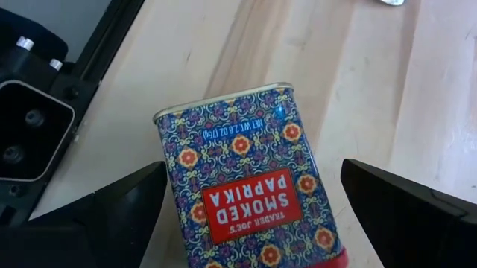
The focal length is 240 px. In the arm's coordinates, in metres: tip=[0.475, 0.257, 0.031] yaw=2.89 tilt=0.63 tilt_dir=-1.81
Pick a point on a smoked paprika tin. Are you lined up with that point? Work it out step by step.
Smoked paprika tin: at (257, 220)
Where the gripper would land if it went straight down: (261, 174)
Error right in the picture ≈ -0.002 m
Error up in the picture ≈ -0.019 m
Picture right, in the arm's axes = (cos(yaw), sin(yaw)) = (cos(2.89), sin(2.89)) = (-0.969, 0.249)
Picture up, in the arm's axes = (-sin(yaw), cos(yaw)) = (-0.249, -0.969)
Move = error right × picture right + error up × picture up = -0.002 × (-0.969, 0.249) + (-0.019) × (-0.249, -0.969) = (0.007, 0.018) m
Goal = tip + move = (0.475, 0.257) + (0.007, 0.018) = (0.482, 0.275) m
Distance to move = √(0.007² + 0.018²) = 0.019 m
Lined up (within 0.02 m)? 0.019 < 0.02, so yes
